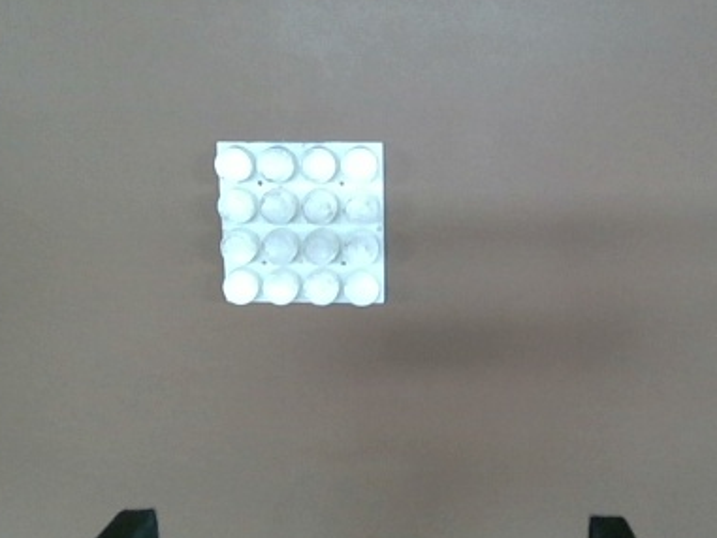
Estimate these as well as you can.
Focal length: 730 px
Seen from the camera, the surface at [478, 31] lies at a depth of 21.0 inches.
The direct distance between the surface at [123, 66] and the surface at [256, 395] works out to 11.2 inches.
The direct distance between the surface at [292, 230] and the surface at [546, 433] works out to 10.6 inches.
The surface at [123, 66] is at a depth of 22.6 inches.
